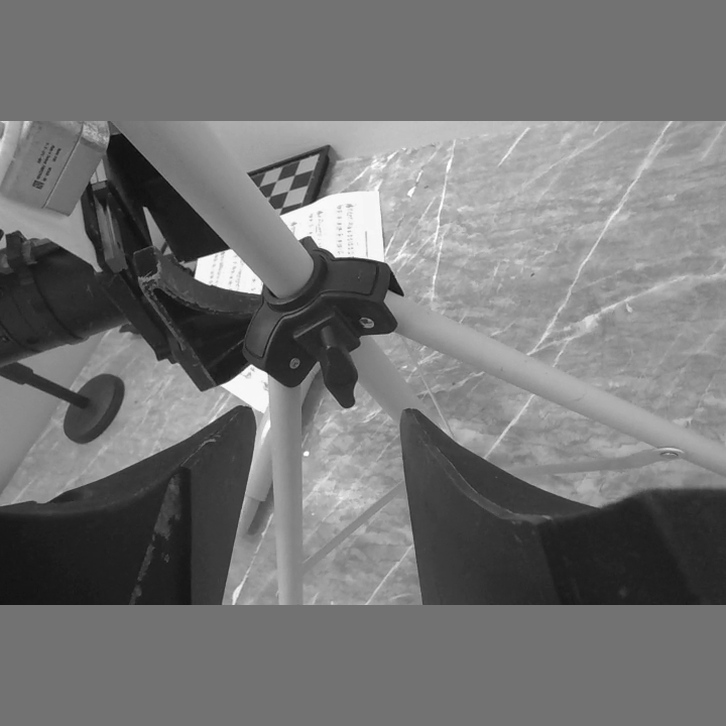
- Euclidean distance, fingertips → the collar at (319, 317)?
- About 3.4 cm.
